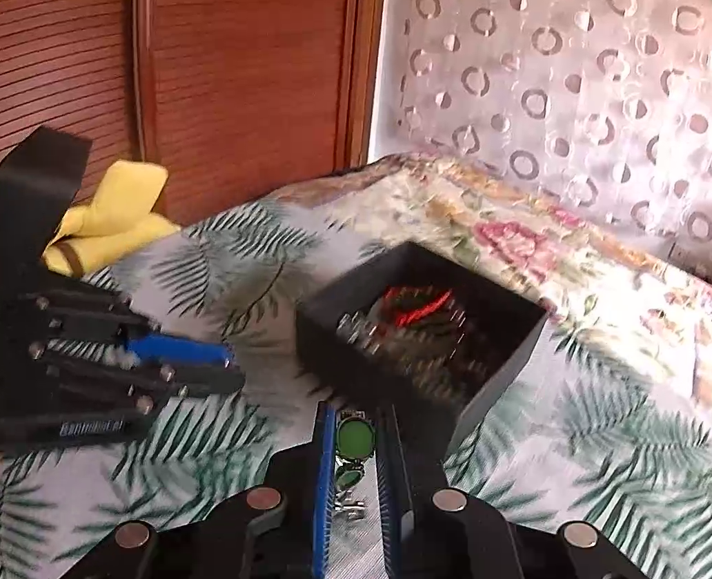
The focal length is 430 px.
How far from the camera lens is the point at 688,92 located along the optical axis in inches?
50.23

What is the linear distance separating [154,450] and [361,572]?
14.5 centimetres

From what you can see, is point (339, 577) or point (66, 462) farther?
point (66, 462)

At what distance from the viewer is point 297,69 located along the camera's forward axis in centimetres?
110.8

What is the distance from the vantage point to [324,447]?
0.098 m

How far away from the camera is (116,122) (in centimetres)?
78.3

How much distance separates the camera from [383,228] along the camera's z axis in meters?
1.050

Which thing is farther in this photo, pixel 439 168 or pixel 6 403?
pixel 439 168

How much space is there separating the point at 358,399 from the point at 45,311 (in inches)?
7.49

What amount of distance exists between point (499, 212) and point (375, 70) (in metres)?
1.371

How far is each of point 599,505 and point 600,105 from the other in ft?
6.369

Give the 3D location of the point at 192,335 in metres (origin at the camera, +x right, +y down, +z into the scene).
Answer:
(-0.130, 0.036, 0.319)

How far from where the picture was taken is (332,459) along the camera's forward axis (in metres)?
0.096

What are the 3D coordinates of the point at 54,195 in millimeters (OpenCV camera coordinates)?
(-85, -28, 97)

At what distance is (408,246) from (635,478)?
0.251 m

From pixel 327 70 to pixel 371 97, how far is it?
1.095 metres

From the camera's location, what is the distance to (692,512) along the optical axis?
194 mm

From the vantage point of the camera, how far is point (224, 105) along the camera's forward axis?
38.40 inches

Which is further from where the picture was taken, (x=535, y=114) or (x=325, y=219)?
(x=535, y=114)

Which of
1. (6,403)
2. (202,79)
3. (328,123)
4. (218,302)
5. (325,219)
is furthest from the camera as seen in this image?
(328,123)

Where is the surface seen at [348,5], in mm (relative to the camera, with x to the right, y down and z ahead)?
(-24, -888, 1113)

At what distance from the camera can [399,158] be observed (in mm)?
1444

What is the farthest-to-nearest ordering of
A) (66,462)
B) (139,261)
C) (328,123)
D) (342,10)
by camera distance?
(328,123) > (342,10) > (139,261) > (66,462)
